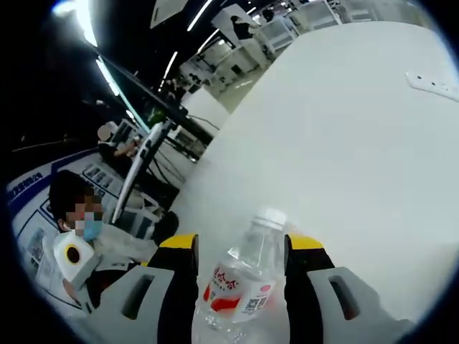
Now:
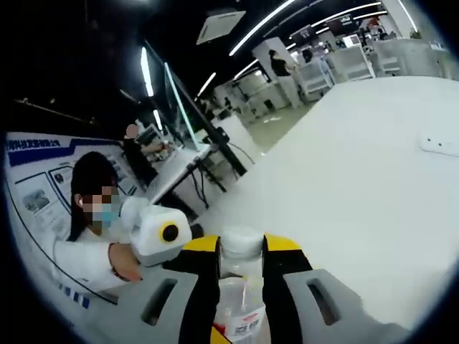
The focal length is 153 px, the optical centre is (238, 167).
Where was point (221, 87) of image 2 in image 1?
[185, 63]
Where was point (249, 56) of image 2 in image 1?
[209, 28]
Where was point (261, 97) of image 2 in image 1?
[228, 64]
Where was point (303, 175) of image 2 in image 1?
[271, 133]
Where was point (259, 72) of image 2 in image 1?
[222, 41]
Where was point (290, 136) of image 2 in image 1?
[253, 93]
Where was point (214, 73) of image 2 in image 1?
[176, 52]
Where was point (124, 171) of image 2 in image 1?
[110, 175]
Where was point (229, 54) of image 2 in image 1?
[188, 30]
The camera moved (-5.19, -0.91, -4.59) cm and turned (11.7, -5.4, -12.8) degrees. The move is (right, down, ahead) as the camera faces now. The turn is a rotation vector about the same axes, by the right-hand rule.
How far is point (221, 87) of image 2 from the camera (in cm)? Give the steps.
Match in image 1: (185, 63)
Lens distortion: too large to triangulate
Estimated depth ~ 466.1 cm
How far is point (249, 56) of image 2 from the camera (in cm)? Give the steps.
Match in image 1: (209, 28)
Lens distortion: too large to triangulate
Estimated depth ~ 414.1 cm
